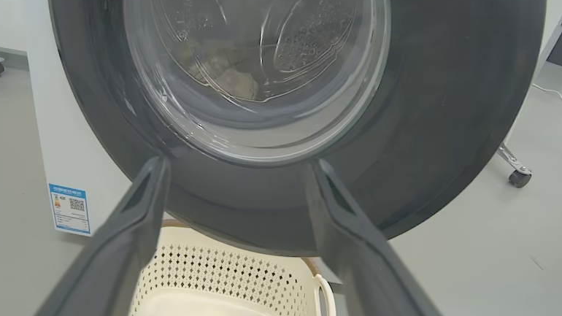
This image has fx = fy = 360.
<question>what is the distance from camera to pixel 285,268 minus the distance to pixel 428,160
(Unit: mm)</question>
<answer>279 millimeters.</answer>
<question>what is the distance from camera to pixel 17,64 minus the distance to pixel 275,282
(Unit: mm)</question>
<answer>577 millimeters.</answer>
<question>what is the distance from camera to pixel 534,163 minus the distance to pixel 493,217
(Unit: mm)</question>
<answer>336 millimeters.</answer>
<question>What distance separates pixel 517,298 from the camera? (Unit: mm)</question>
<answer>795 millimeters.</answer>
